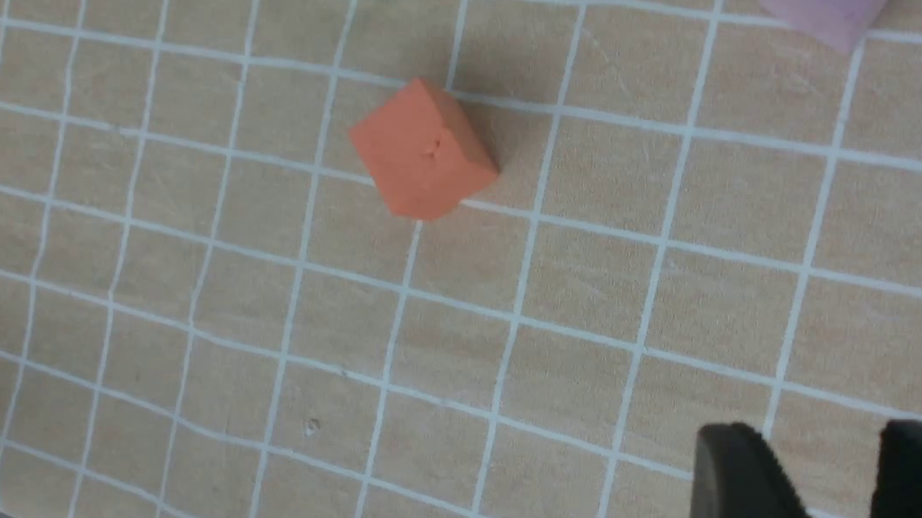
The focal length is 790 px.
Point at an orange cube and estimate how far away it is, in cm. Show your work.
Position in the image: (430, 165)
Endpoints: (389, 99), (454, 207)
Size in pixels = sqrt((454 - 389)^2 + (207 - 99)^2) = 126 px
Real size: about 4.7 cm
Distance = focal length * real size / size in pixels = 790 * 4.7 / 126 = 29.5 cm
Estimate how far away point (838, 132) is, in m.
0.266
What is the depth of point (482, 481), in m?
0.309
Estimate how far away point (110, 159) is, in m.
0.368
